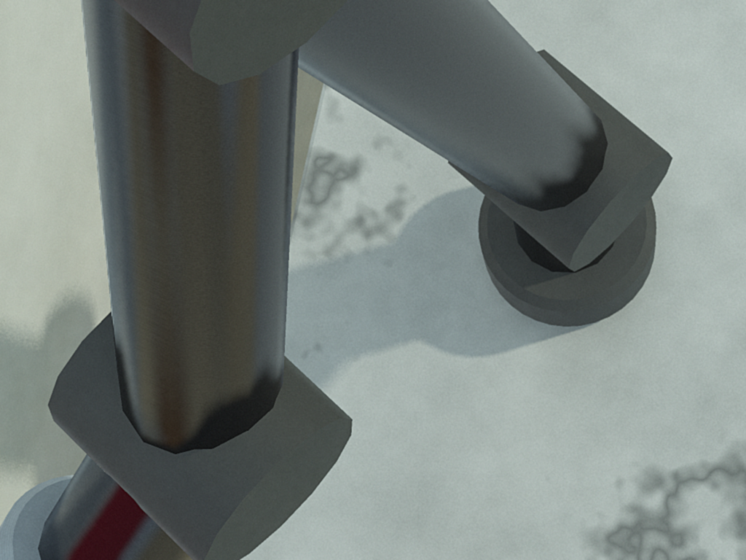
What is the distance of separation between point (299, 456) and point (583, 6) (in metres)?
0.396

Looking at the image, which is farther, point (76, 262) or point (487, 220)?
point (76, 262)

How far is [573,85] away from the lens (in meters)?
0.670

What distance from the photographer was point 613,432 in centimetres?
77.3

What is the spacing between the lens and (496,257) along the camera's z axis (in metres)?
0.762

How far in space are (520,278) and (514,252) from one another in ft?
0.038

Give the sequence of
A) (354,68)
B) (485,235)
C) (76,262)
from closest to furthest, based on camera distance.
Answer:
1. (354,68)
2. (485,235)
3. (76,262)

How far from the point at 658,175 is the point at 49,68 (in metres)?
0.256

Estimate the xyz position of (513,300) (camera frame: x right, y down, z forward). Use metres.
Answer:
(0.059, 0.008, 0.771)

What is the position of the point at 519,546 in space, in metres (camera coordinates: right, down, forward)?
(0.061, 0.110, 0.766)

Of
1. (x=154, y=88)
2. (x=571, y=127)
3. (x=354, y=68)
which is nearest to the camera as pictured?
(x=154, y=88)

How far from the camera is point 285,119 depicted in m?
0.379

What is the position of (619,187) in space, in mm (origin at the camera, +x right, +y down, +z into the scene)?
(86, -33, 649)

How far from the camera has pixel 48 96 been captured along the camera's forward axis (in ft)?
2.512

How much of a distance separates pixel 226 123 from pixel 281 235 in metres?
0.056

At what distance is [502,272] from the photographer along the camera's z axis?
761 millimetres

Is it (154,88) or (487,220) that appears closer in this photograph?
(154,88)

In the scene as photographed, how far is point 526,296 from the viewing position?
2.488ft

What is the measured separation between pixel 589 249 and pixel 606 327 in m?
0.113

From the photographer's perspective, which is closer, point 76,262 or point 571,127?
point 571,127

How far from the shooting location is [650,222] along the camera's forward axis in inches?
29.88

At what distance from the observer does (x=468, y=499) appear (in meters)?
0.774

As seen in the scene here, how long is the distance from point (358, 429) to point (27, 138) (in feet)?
0.604
